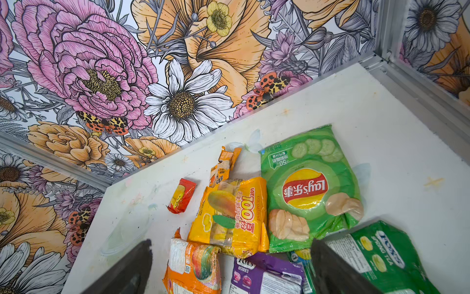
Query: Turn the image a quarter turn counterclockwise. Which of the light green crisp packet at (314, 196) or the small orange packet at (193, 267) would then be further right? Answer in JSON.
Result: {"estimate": "the small orange packet"}
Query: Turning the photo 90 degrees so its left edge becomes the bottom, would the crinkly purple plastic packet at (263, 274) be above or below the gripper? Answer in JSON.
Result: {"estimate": "above"}
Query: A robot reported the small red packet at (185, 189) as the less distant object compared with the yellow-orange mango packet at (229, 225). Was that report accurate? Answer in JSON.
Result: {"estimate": "no"}
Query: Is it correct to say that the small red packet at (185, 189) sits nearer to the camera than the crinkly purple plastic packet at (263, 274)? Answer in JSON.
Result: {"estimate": "no"}
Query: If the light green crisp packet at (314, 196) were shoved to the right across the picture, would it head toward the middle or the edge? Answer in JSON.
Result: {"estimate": "the edge"}
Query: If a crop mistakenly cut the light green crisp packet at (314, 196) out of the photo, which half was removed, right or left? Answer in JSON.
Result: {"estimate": "right"}
